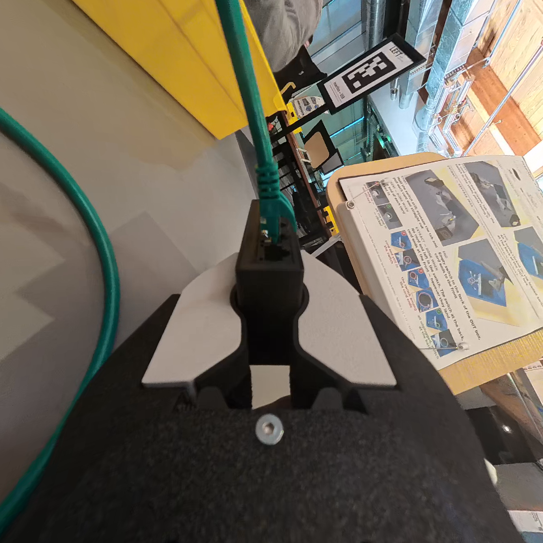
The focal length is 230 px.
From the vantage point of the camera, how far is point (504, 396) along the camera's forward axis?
16.000 ft

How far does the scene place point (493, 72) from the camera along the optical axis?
3.211m

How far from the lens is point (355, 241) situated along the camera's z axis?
0.310m

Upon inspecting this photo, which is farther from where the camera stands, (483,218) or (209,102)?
(483,218)

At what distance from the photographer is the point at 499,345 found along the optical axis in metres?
0.301

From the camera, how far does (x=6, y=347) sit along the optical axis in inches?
2.95

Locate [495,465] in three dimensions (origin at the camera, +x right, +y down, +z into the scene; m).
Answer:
(4.685, 4.047, 4.756)

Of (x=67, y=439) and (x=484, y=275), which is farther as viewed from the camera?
(x=484, y=275)

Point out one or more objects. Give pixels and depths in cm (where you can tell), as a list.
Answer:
- green ethernet cord (249, 88)
- black switch (269, 270): 7.7 cm
- picture sheet (440, 264): 32.0 cm
- black-and-white marker sign (373, 67): 82.8 cm

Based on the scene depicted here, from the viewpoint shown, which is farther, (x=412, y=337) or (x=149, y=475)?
(x=412, y=337)

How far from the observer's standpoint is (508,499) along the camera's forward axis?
13.289 feet

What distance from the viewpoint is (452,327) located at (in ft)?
0.982

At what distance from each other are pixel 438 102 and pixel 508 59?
2.584 ft

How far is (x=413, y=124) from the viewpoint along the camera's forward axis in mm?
4668

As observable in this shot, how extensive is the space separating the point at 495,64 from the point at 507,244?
4825mm

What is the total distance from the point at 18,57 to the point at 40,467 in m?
0.180

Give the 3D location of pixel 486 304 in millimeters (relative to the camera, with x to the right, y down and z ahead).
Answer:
(295, 45, 313)
